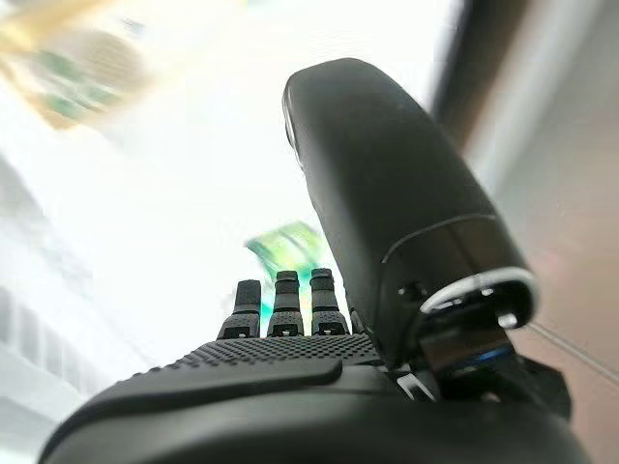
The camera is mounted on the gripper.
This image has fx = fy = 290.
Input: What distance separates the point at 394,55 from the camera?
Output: 28 cm
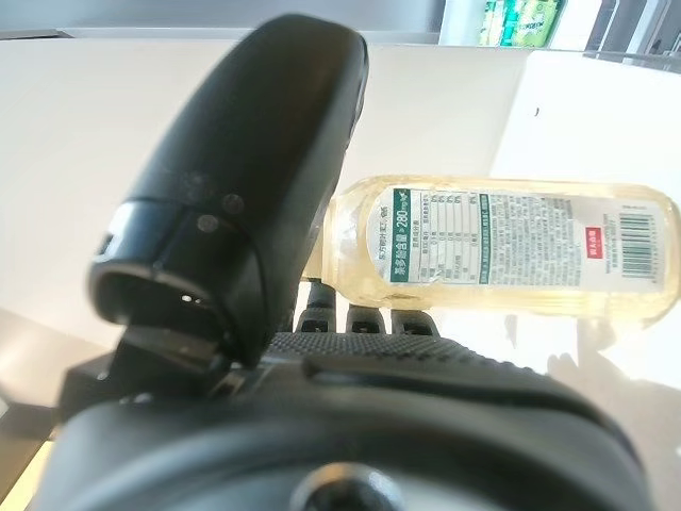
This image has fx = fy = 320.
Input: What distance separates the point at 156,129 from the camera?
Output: 31 cm
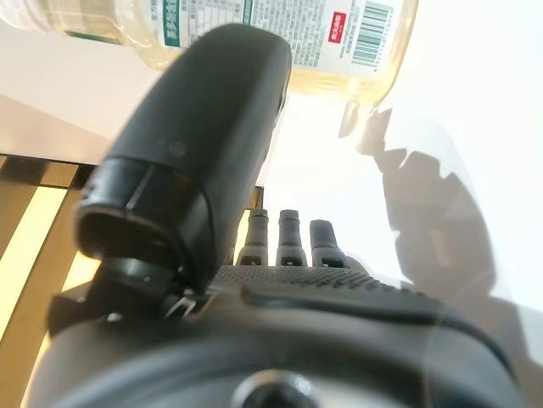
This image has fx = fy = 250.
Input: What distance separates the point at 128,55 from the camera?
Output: 40 cm
